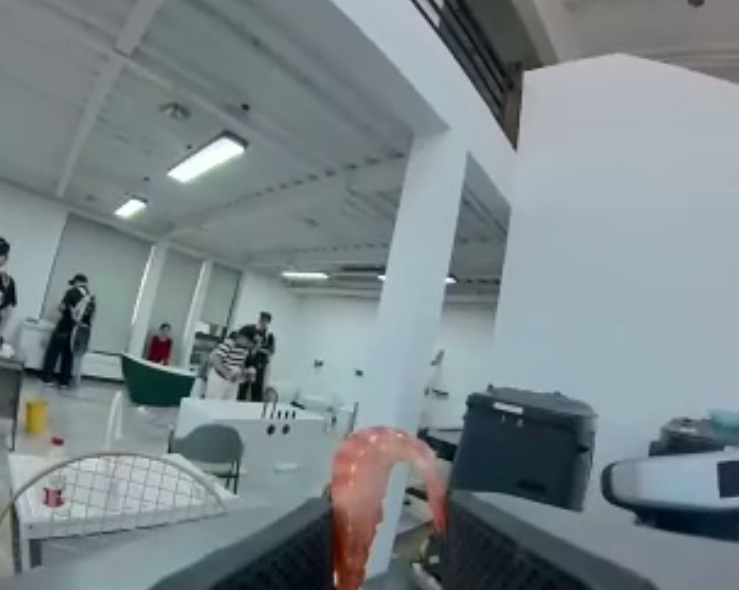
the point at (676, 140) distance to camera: 1.87 m
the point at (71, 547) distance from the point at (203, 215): 4.36 m
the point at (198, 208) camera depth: 4.42 m
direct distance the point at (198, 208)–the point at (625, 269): 4.56 m
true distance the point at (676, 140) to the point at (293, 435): 4.12 m
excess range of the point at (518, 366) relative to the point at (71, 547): 1.52 m
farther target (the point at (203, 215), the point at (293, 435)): the point at (203, 215)
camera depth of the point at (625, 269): 1.95 m
